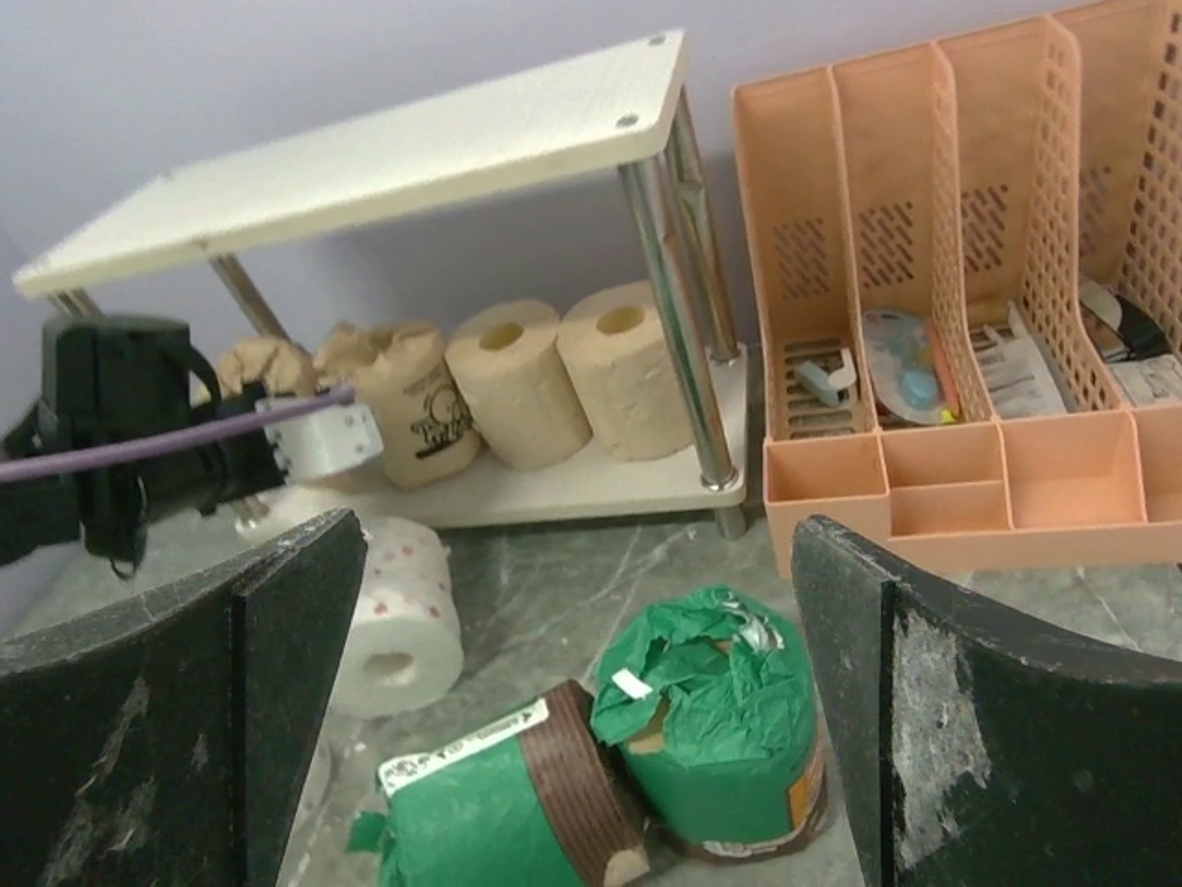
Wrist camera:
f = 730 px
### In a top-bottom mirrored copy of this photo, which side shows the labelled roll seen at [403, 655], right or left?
Left.

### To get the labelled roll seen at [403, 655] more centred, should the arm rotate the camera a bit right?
No.

